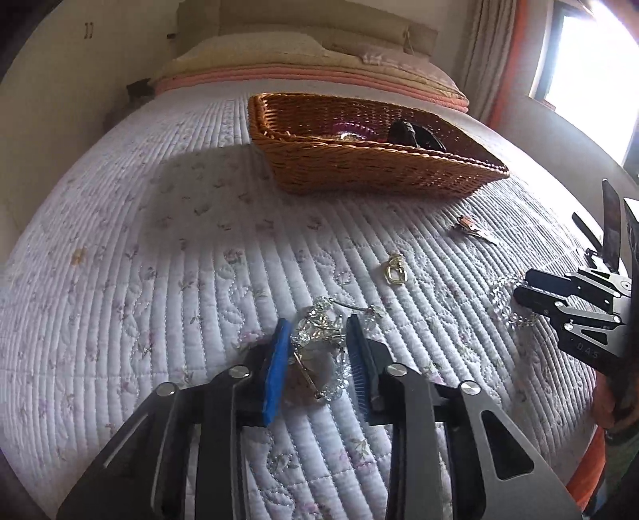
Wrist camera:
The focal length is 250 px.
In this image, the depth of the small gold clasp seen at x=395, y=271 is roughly 16.6 cm.
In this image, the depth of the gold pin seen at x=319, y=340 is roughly 12.6 cm.
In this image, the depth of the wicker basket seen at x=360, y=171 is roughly 18.9 cm.
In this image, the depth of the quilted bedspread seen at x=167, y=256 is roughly 14.9 cm.
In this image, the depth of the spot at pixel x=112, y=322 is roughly 11.0 cm.
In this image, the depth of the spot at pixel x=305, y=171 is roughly 17.6 cm.
